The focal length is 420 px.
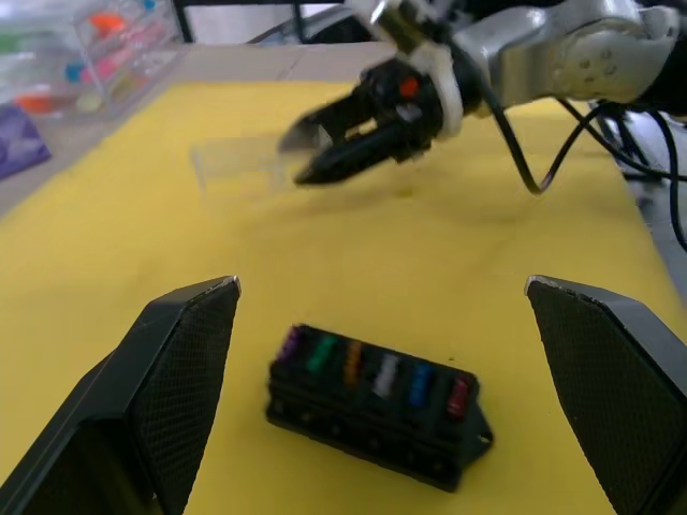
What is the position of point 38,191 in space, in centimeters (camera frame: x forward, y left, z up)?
(43.1, 31.3, 6.2)

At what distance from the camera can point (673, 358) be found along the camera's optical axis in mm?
62

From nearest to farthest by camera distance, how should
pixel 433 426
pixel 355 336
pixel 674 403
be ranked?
pixel 674 403
pixel 433 426
pixel 355 336

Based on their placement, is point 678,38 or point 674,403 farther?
point 678,38

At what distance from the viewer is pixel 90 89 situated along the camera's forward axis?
1.681 ft

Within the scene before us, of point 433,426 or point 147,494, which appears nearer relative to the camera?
point 147,494

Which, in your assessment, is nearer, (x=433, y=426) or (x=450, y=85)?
(x=433, y=426)

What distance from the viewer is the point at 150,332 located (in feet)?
0.225

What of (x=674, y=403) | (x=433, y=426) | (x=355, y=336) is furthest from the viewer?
(x=355, y=336)

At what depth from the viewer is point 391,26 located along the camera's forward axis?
0.246 m

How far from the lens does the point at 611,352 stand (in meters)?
0.070

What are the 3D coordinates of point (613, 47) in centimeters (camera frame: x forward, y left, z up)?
(26.2, -17.2, 12.8)

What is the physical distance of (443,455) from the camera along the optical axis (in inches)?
6.69

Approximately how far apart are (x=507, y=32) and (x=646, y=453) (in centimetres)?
26.9

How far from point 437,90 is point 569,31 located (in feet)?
0.303

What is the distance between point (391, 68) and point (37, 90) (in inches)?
18.65

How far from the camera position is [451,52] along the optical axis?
257mm

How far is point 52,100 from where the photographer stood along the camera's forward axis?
52.0 centimetres

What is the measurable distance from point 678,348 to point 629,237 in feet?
0.851

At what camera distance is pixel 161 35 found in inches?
24.72

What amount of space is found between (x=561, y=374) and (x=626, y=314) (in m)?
0.021

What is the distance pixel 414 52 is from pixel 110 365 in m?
0.252

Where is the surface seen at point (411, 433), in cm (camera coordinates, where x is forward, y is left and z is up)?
(17.1, -2.9, -7.5)
